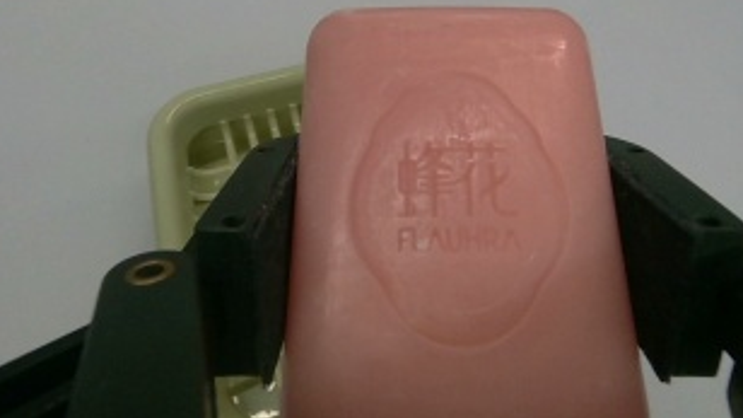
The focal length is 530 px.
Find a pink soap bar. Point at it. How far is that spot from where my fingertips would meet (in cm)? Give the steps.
Where the fingertips would meet: pixel (433, 177), depth ~ 11.4 cm
Pink soap bar: pixel (461, 329), depth ~ 6.6 cm
Ahead = object depth - fingertip depth = 6.6 - 11.4 = -4.8 cm
Right of the fingertips ~ 0.0 cm
Down from the fingertips ~ 1.6 cm
Distance = sqrt(ahead**2 + right**2 + down**2) = sqrt((-4.8)**2 + 0.0**2 + 1.6**2) = 5.1 cm
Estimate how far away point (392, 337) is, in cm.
6.5
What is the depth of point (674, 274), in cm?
6.6
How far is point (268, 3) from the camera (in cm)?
25.8
